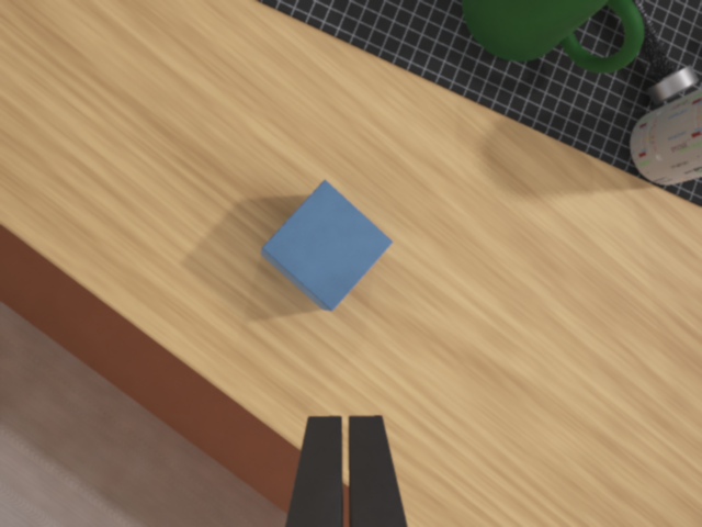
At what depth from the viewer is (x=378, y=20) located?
1.418ft

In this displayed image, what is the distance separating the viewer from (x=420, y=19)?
1.432 feet

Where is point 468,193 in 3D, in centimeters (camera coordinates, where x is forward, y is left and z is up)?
(43.8, -8.0, 4.7)

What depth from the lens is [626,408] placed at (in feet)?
1.463

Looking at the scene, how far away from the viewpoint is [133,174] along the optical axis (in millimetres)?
406

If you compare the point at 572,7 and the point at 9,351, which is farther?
the point at 9,351

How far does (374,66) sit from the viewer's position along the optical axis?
433mm

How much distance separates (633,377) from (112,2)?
42.6 centimetres

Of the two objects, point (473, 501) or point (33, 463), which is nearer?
point (473, 501)

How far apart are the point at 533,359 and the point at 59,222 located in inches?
12.54

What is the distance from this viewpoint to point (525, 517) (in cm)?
43.1

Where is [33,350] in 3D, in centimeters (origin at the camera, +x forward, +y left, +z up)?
(91.6, 45.0, -12.4)

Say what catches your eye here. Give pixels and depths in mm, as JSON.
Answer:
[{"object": "block", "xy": [326, 246], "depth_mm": 367}, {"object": "bolt", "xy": [663, 67], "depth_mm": 439}]

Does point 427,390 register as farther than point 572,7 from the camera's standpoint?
Yes

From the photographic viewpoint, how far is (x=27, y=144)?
0.398 metres

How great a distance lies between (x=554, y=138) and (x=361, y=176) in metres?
0.139

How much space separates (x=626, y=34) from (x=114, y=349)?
0.910 m

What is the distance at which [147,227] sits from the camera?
0.405m
